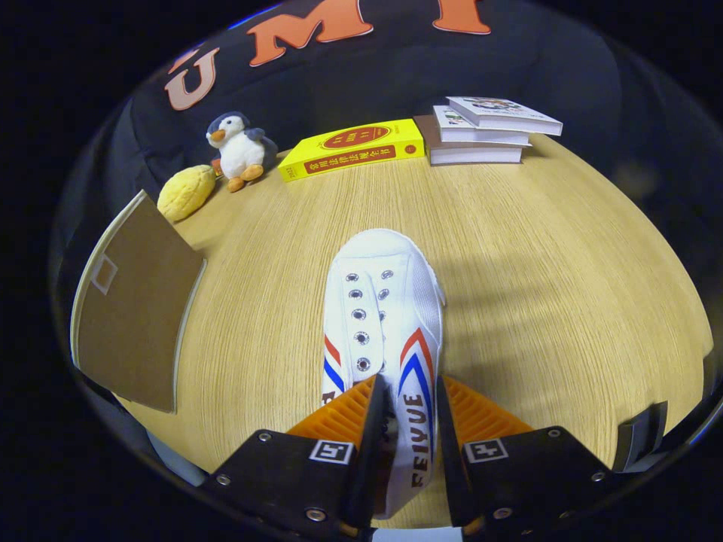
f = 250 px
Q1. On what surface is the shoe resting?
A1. The shoe is resting on a wooden table.

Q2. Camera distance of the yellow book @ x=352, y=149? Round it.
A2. 15 in

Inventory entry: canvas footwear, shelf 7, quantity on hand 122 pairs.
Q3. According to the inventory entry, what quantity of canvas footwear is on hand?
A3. The quantity on hand is 122 pairs.

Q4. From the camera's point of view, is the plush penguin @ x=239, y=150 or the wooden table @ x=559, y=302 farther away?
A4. The plush penguin

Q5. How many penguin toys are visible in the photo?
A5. There is one penguin toy visible.

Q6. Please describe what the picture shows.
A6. A gripper with orange fingers is positioned over a white shoe with red and blue stripes on a wooden table, with a plush penguin, a yellow oval object, a brown panel, a thick yellow book and a stack of books around it.

